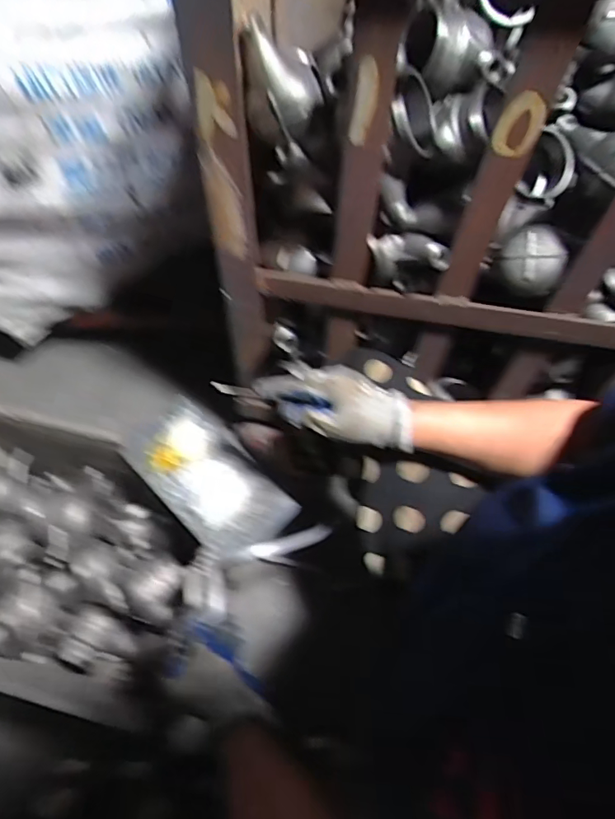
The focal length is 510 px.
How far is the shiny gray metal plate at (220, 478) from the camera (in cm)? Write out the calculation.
Opposite edges: (158, 419), (269, 541)
Actual span ≈ 22.5 cm
Span in the image = √((269 − 158)² + (541 − 419)²) = 165 px
Depth = focal length × actual span / span in the image = 510 × 22.5 / 165 = 69.5 cm
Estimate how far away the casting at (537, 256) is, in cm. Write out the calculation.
Opposite edges: (532, 225), (532, 297)
Actual span ≈ 8.3 cm
Span in the image = 297 − 225 = 72 px
Depth = focal length × actual span / span in the image = 510 × 8.3 / 72 = 58.8 cm
